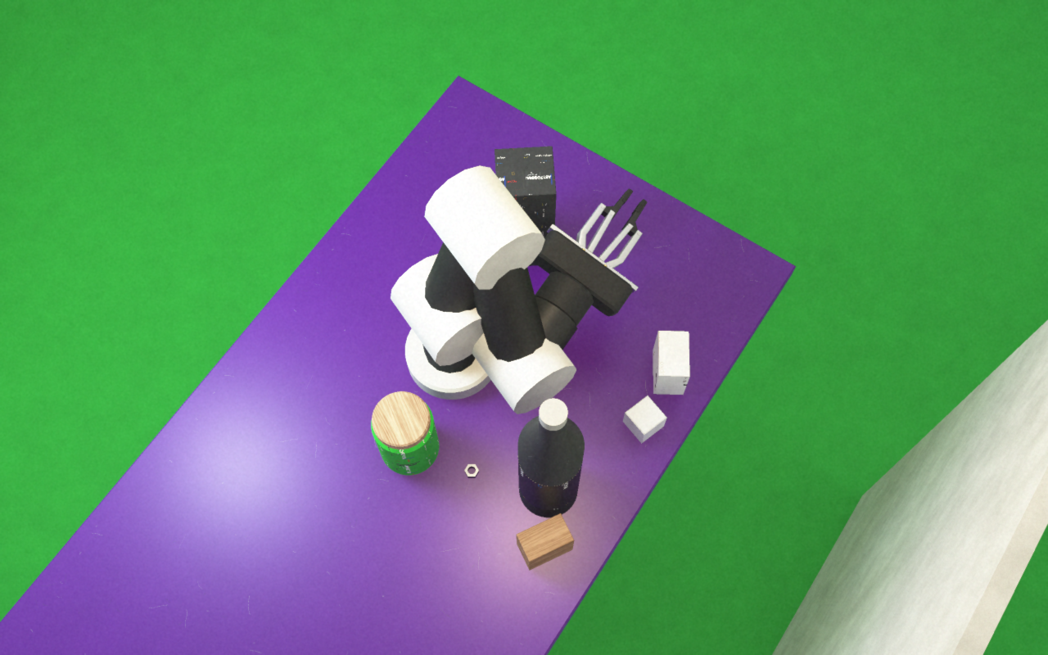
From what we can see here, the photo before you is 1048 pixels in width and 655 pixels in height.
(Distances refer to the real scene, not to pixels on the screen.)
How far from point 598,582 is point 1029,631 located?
0.773 meters

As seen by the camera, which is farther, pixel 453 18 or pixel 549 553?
pixel 453 18

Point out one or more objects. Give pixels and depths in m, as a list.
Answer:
- jar (405, 433): 1.351 m
- bottle (550, 461): 1.242 m

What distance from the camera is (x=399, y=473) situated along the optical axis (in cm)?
144.9

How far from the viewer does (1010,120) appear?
2.437 m

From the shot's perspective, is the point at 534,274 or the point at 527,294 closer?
the point at 527,294

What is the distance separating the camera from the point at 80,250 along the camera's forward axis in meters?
2.317

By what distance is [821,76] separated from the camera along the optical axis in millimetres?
2484

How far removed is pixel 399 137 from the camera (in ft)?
7.953

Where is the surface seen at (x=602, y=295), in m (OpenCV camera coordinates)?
(0.097, -0.039, 1.402)

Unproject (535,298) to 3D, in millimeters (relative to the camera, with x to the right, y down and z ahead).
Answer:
(15, -36, 1390)

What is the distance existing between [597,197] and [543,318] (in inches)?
12.27

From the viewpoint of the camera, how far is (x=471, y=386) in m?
1.468

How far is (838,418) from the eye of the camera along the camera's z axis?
216.8 centimetres

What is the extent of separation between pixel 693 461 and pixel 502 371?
2.872ft

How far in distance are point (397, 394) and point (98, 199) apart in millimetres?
1288

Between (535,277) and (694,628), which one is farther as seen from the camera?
(694,628)

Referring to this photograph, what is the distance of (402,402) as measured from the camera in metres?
1.366
